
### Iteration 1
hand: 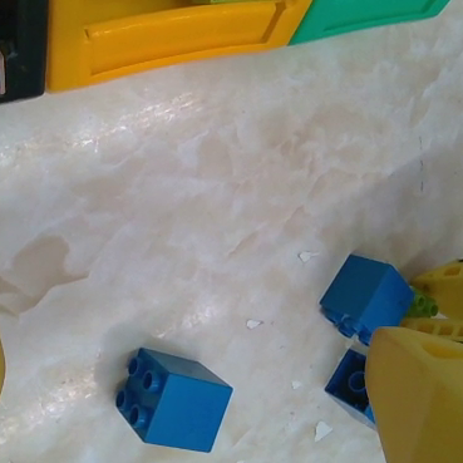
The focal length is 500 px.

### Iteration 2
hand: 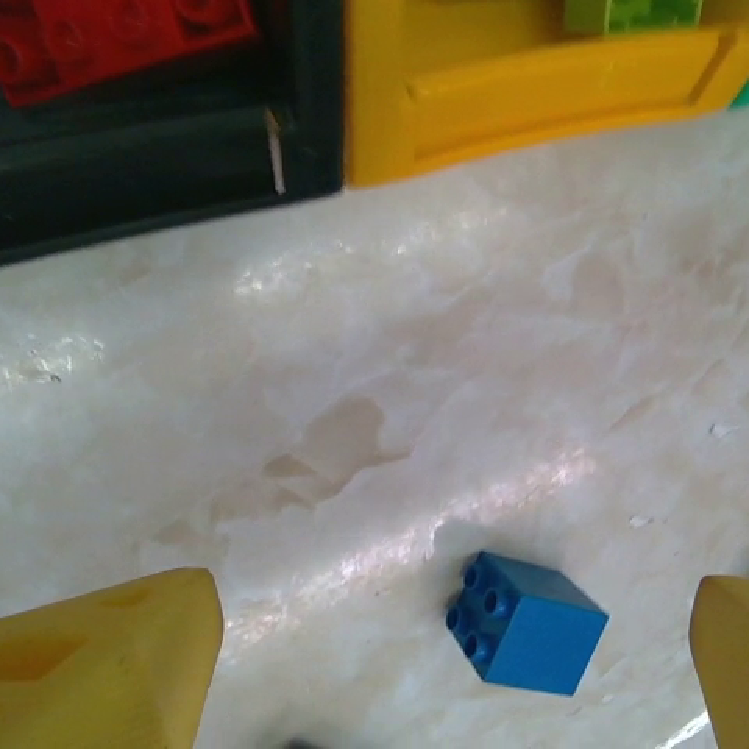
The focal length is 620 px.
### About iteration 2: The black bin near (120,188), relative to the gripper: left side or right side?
I'd say left.

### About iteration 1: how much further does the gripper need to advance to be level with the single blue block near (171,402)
The single blue block near (171,402): 0.083 meters.

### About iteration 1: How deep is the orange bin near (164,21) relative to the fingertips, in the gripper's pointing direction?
Roughly 0.129 meters.

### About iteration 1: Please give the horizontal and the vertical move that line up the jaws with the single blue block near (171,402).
Move 0.006 meters left and 0.118 meters down to align with the single blue block near (171,402).

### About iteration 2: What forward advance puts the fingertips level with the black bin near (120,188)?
Roughly 0.060 meters ahead of the tips.

